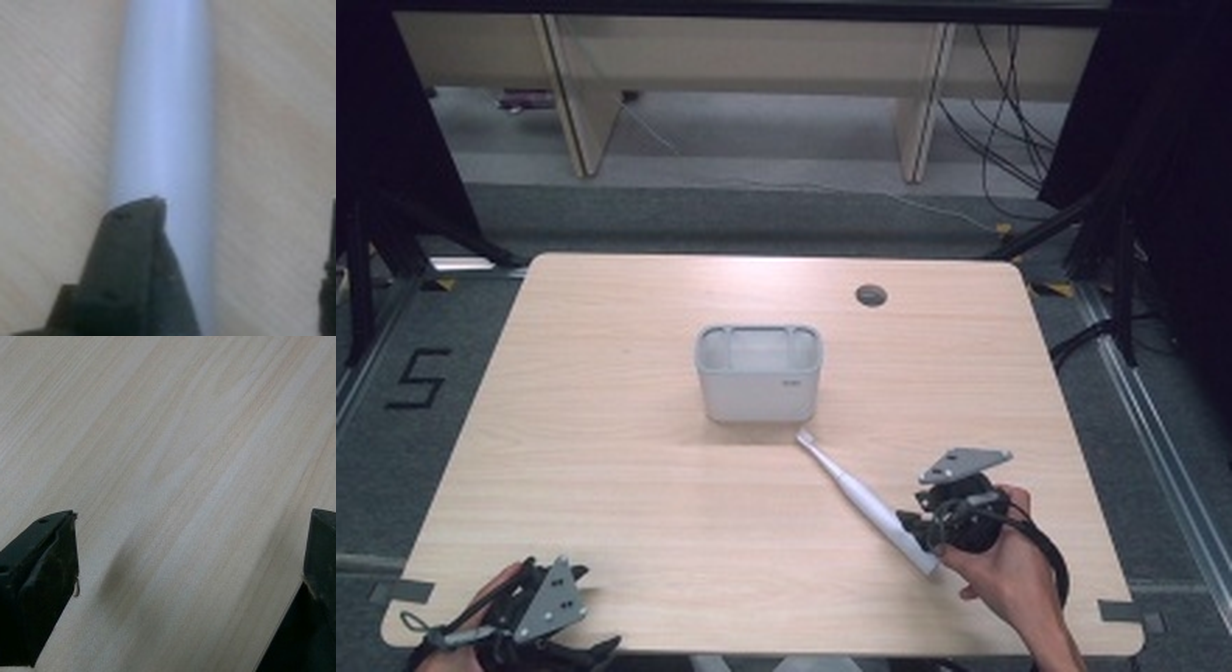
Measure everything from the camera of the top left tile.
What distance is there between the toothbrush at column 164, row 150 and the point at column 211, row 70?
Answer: 0.03 m
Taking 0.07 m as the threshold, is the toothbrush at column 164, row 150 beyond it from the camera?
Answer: Yes
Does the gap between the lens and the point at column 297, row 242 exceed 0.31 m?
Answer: No
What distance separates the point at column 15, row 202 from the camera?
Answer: 0.16 m
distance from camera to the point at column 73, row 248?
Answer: 0.16 m
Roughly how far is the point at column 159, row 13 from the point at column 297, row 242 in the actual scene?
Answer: 0.07 m
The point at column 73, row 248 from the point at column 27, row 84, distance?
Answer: 0.05 m
